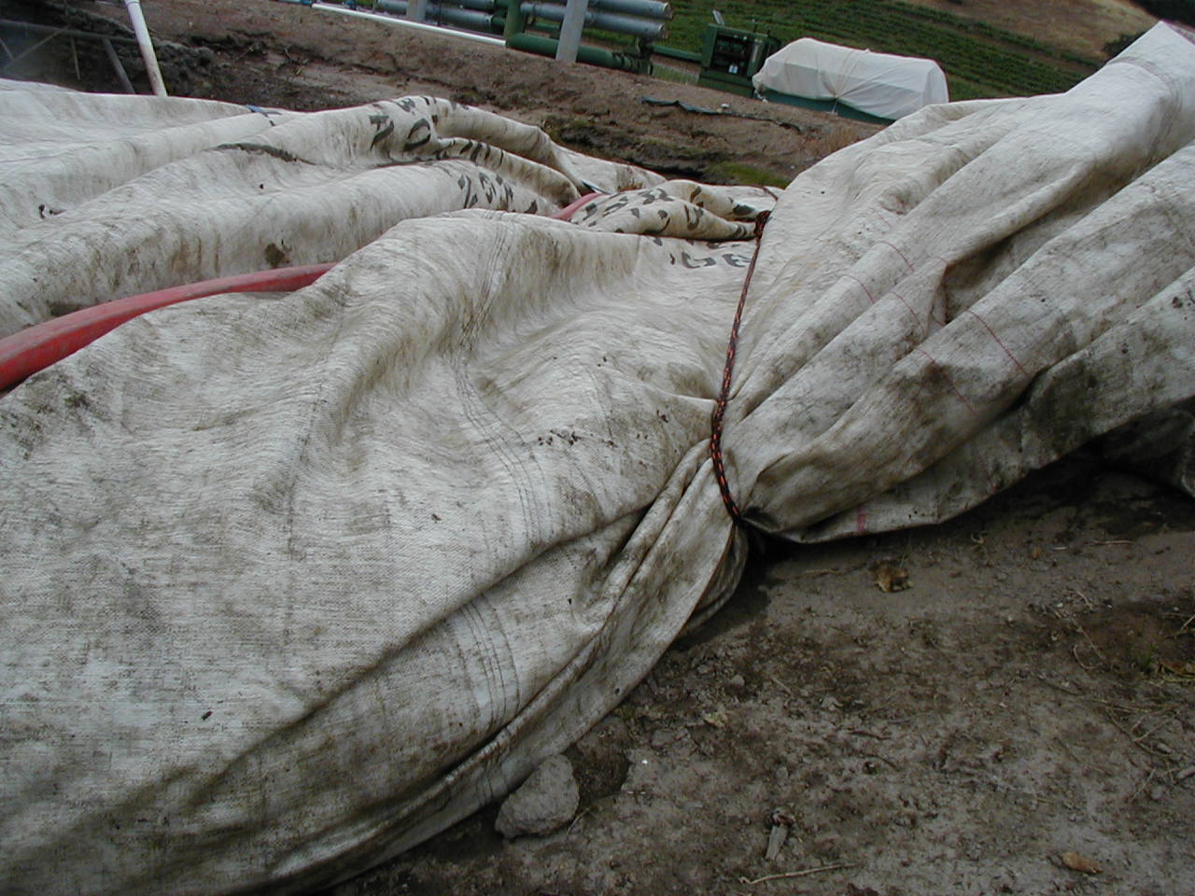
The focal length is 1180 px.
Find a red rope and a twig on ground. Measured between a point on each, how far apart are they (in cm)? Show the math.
Red rope: pixel (726, 381), depth: about 221.8 cm
Twig on ground: pixel (794, 874), depth: about 163.4 cm
Gap across the image: about 71.6 cm
Depth gap = 221.8 - 163.4 = 58.4 cm
Straight-line distance = sqrt(gap across the image^2 + depth gap^2) = sqrt(71.6^2 + 58.4^2) = 92.4 cm
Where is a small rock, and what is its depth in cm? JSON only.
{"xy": [541, 802], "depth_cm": 174.4}
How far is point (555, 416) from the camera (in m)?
1.929
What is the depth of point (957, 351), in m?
2.007
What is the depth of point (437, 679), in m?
1.661
